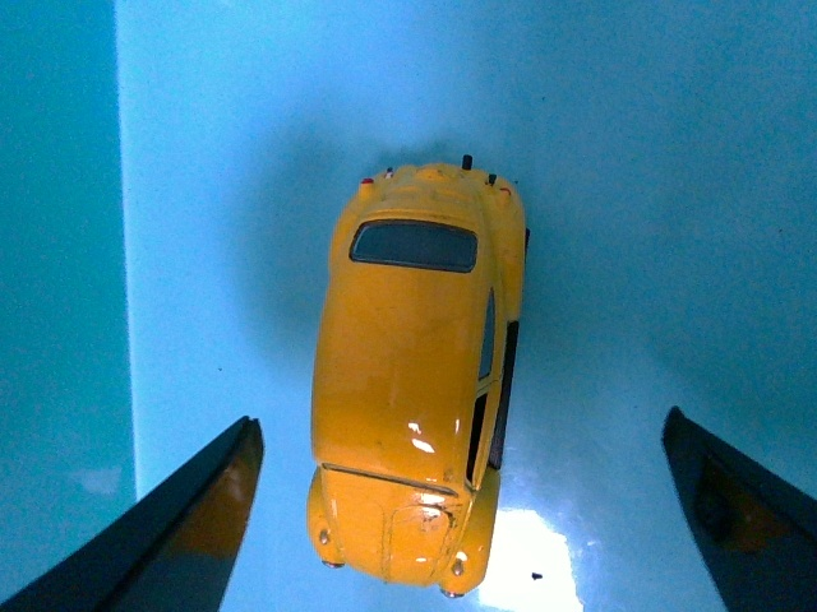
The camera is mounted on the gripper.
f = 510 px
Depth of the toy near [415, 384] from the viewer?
Around 9.3 centimetres.
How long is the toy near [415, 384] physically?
Around 9.1 centimetres.
